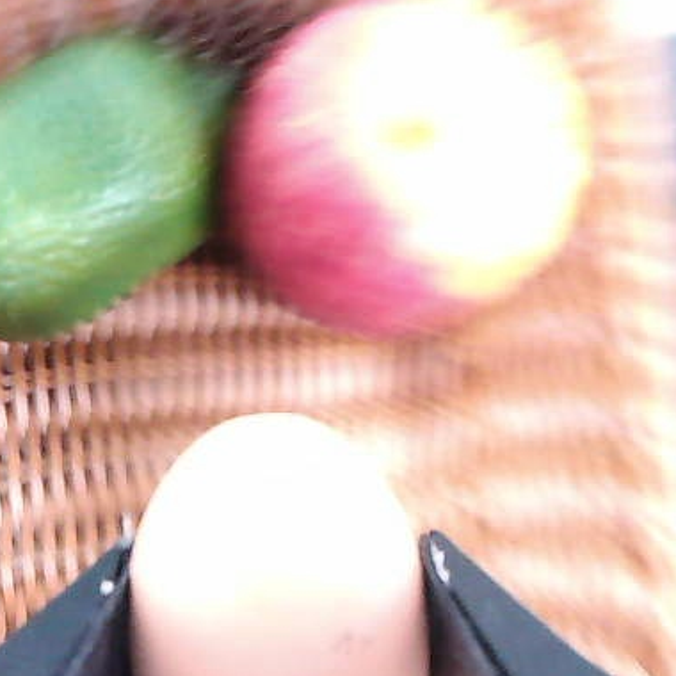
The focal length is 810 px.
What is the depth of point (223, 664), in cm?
10.0
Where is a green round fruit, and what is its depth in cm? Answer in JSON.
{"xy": [63, 187], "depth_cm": 17.4}
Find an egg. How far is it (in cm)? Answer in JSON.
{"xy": [281, 653], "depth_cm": 9.9}
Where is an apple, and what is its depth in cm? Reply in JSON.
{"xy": [408, 169], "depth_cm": 16.7}
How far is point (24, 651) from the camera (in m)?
0.091
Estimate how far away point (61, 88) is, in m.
0.174
